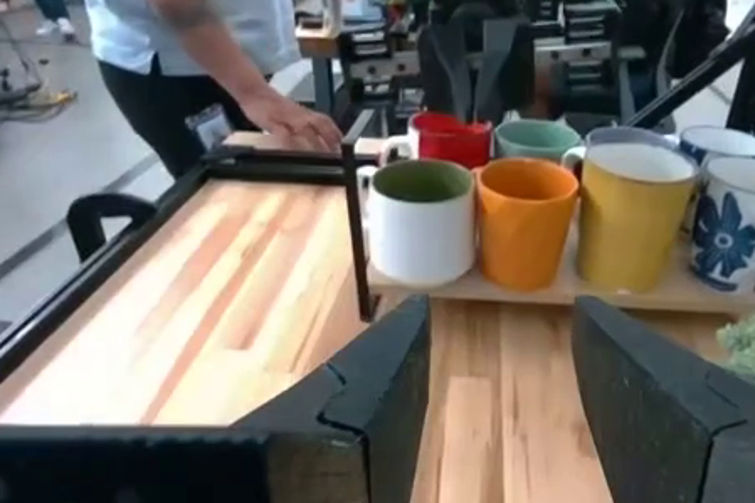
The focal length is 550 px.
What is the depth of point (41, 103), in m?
3.732
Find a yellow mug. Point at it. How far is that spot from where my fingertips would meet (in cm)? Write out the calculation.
Where the fingertips would meet: pixel (509, 322), depth: about 11.0 cm
Yellow mug: pixel (641, 177), depth: about 43.7 cm
Forward = object depth - fingertip depth = 43.7 - 11.0 = 32.7 cm
Right of the fingertips: about 13.6 cm
Down from the fingertips: about -5.9 cm
Total distance = sqrt(forward^2 + right^2 + down^2) = sqrt(32.7^2 + 13.6^2 + (-5.9)^2) = 35.9 cm
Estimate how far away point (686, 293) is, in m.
0.502
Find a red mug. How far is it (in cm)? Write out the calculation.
Pixel: (443, 138)
Edge pixels: (389, 138), (492, 140)
Size in pixels = sqrt((492 - 389)^2 + (140 - 138)^2) = 103 px
Real size: about 10.8 cm
Distance from the camera = focal length * real size / size in pixels = 550 * 10.8 / 103 = 57.7 cm
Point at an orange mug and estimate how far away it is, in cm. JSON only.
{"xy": [510, 222], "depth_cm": 45.5}
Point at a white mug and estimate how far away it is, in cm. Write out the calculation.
Pixel: (401, 180)
Edge pixels: (366, 226), (473, 221)
Size in pixels = sqrt((473 - 366)^2 + (226 - 221)^2) = 107 px
Real size: about 9.6 cm
Distance from the camera = focal length * real size / size in pixels = 550 * 9.6 / 107 = 49.3 cm
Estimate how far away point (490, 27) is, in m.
0.333
